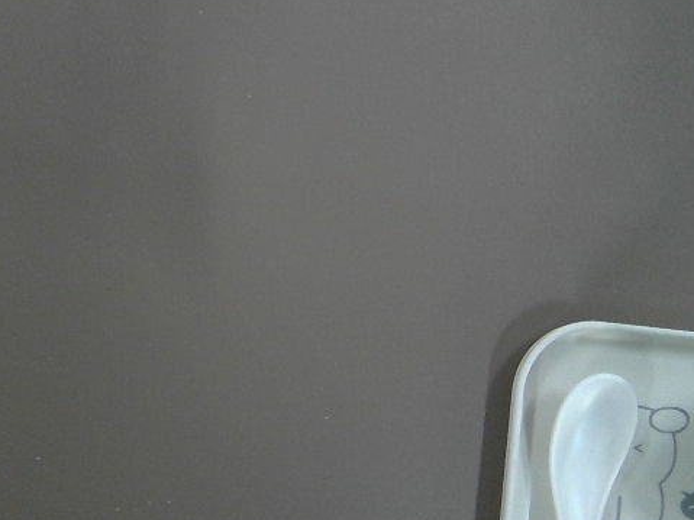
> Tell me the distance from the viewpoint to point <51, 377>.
It's roughly 27.6 cm from the lens.
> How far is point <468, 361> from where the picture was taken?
I'd say 30.5 cm.
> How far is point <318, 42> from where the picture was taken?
29.8 cm, roughly.
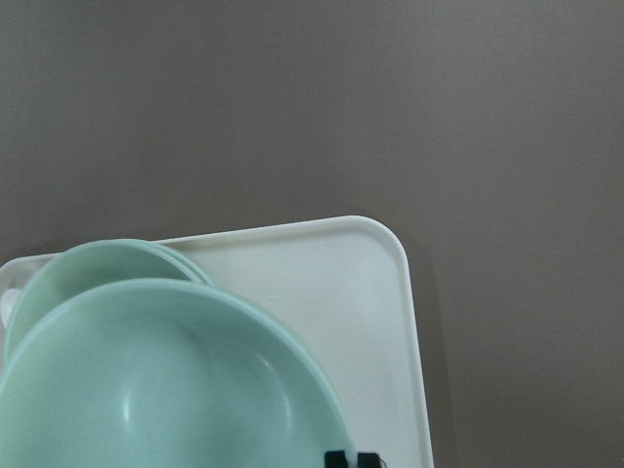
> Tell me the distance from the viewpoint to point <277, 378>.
It's roughly 21.2 cm from the lens.
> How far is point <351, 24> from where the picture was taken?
I'd say 29.5 cm.
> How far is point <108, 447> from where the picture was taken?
19.8 cm, roughly.
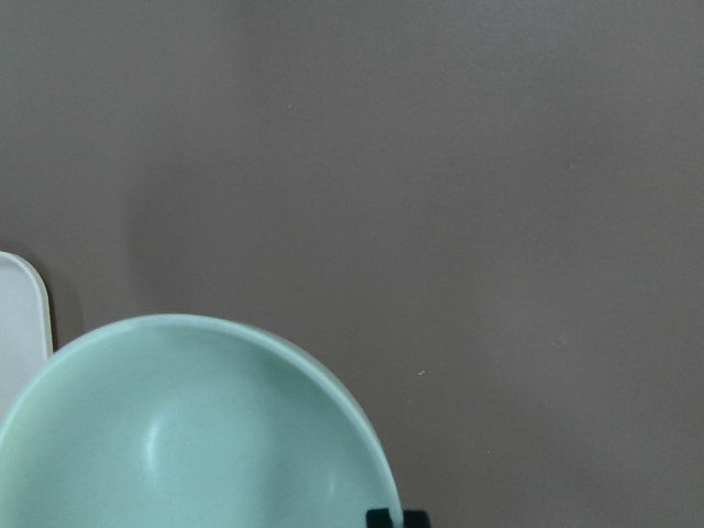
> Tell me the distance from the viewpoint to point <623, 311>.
It's roughly 26.9 cm from the lens.
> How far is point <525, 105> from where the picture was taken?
I'd say 27.2 cm.
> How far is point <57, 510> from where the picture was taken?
18.9 cm, roughly.
